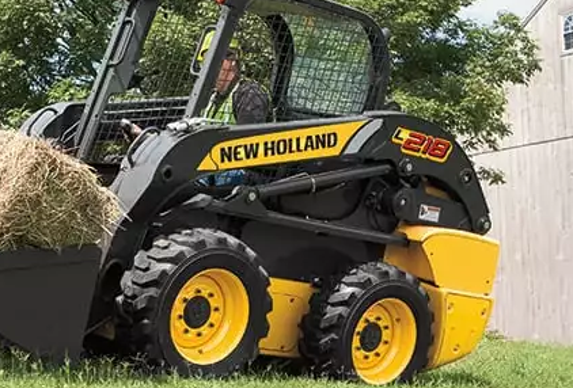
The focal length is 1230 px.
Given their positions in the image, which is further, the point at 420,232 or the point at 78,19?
the point at 78,19

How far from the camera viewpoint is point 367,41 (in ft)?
32.5

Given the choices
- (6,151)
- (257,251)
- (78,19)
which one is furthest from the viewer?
(78,19)

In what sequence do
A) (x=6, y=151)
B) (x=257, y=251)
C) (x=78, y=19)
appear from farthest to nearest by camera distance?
(x=78, y=19) > (x=257, y=251) > (x=6, y=151)

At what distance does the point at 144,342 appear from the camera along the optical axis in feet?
25.7

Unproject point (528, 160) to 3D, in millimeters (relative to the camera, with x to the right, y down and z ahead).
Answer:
(5118, -710, 26405)

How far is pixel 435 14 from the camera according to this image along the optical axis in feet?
73.0

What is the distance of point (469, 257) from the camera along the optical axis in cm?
998

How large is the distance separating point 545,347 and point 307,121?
8.39 metres

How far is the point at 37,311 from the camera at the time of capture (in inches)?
295

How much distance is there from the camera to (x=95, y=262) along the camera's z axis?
7.71 metres

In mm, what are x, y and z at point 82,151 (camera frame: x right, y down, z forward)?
(-1479, -309, 8844)

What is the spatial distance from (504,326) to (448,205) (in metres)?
17.4

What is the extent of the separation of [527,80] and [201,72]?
1732 cm

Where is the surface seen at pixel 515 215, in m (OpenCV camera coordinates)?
(4.86, 0.44, 26.59)

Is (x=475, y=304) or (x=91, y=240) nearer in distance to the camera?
(x=91, y=240)

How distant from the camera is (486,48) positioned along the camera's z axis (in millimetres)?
22738

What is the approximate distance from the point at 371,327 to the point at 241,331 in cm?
129

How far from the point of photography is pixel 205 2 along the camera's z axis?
9620mm

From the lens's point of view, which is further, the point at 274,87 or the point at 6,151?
the point at 274,87

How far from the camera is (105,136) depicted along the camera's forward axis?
9177 millimetres

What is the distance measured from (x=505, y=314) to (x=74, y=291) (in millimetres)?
20310

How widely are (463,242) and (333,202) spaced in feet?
4.00
